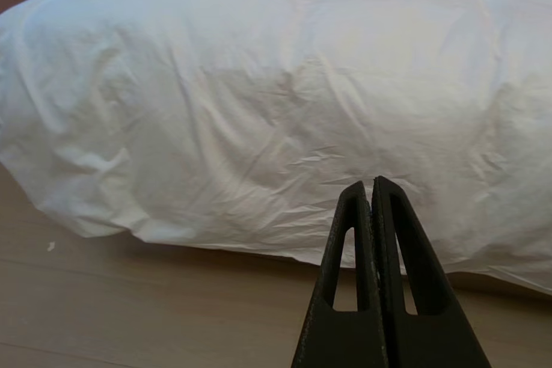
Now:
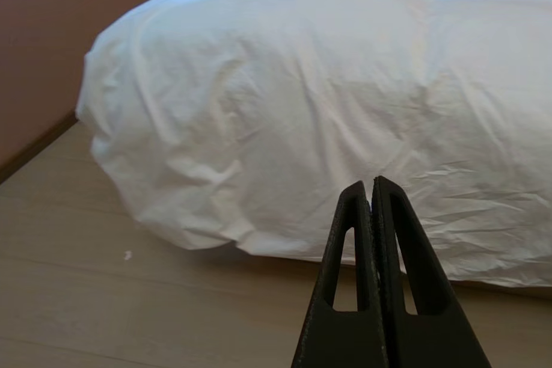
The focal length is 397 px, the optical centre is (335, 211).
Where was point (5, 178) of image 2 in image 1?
out of view
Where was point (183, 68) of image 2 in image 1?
[64, 57]
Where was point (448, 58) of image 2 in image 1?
[315, 45]
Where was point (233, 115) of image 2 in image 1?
[114, 103]
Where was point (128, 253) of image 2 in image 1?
[52, 244]
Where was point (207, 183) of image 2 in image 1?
[95, 171]
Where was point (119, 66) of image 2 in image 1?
[4, 55]
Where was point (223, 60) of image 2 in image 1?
[101, 49]
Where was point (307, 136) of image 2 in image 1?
[183, 124]
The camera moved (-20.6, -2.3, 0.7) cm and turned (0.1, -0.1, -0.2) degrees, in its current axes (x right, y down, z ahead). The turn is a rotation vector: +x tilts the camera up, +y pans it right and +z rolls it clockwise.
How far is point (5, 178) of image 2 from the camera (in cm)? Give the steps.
Same point in image 1: out of view, so can't triangulate
Estimated depth ~ 122.3 cm
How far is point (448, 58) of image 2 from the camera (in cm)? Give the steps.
Same point in image 1: (315, 45)
Lens distortion: small
Corrected for the turn = (315, 45) rotated by (-0.1, 0.1, 0.2) degrees = (316, 46)
Shift in x = 316 - 448 = -132 px
Pixels from centre = 316 - 335 = -19 px
Depth = (focal length * move right - pixels from centre * move ahead) / shift = (397 * (-20.6) - (-19) * 0.7) / (-132) = (-8178.2 - (-13.3)) / (-132) = -8164.9 / (-132) = 61.9 cm
